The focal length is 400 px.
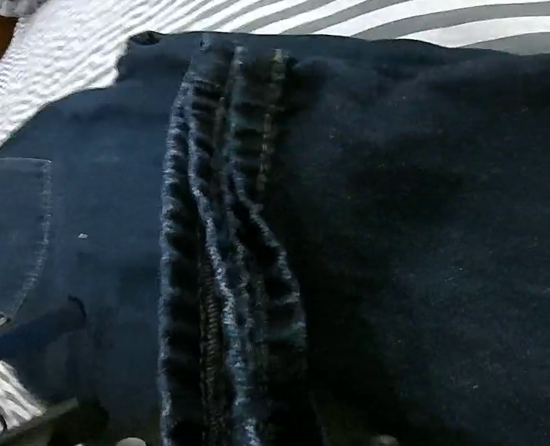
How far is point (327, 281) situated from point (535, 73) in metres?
0.089

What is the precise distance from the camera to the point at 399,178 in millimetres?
110

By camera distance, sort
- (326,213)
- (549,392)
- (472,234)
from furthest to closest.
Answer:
(326,213)
(472,234)
(549,392)

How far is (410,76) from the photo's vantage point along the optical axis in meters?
0.116

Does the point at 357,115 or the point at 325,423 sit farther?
the point at 357,115

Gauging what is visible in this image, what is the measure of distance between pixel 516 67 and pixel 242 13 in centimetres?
14.0

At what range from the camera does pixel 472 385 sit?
0.285 ft

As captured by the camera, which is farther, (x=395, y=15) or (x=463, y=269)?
(x=395, y=15)

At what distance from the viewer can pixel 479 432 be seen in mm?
84

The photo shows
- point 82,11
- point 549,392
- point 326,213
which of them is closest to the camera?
point 549,392

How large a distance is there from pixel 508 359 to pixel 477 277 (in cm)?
2.3

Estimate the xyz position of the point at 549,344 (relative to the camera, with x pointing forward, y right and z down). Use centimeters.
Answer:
(7.9, 7.0, 2.8)

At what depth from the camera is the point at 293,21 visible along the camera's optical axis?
159 millimetres

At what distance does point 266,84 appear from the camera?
5.40 inches

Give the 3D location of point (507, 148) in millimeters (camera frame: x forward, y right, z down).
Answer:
(96, 65, -22)

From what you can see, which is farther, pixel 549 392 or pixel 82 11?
pixel 82 11

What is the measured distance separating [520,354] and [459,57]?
3.50 inches

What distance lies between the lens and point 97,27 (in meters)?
0.349

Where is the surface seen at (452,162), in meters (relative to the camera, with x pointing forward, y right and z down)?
(0.103, 0.050, -0.018)

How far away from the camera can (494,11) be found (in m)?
0.105

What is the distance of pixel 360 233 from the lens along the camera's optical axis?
11.4cm

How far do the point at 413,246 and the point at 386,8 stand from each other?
9.3 cm

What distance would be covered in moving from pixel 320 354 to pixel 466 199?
6.0 cm
